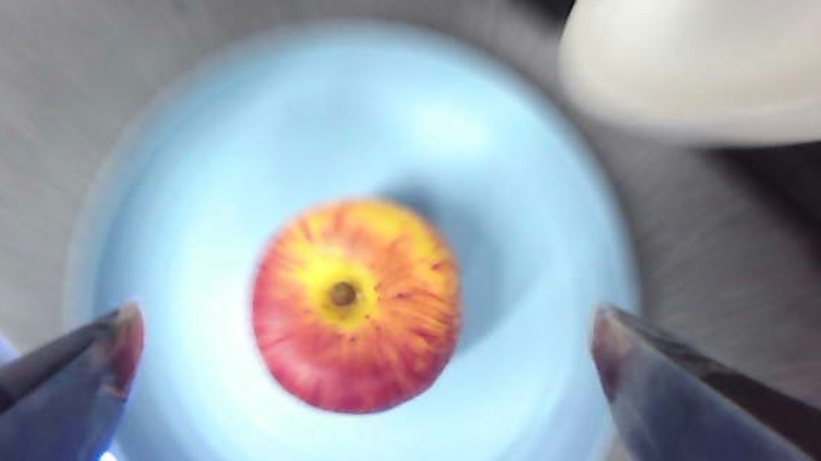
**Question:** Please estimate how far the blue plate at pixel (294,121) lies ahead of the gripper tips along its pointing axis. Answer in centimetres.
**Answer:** 13.0 centimetres

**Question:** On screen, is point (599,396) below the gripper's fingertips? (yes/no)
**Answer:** yes

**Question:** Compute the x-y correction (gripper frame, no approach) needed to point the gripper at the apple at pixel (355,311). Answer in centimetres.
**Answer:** 0.5 centimetres to the left, 2.7 centimetres down

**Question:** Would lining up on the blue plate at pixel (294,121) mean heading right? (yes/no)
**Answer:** no

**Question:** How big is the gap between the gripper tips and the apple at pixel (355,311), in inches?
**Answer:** 2.2 inches

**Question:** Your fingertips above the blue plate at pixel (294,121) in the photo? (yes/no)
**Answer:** no

